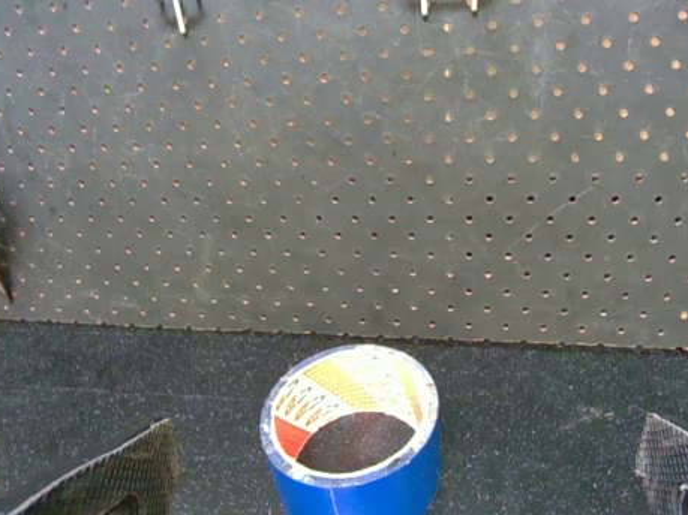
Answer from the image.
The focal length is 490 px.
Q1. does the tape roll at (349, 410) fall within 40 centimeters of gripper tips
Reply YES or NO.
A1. YES

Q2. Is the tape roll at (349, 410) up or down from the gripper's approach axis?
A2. down

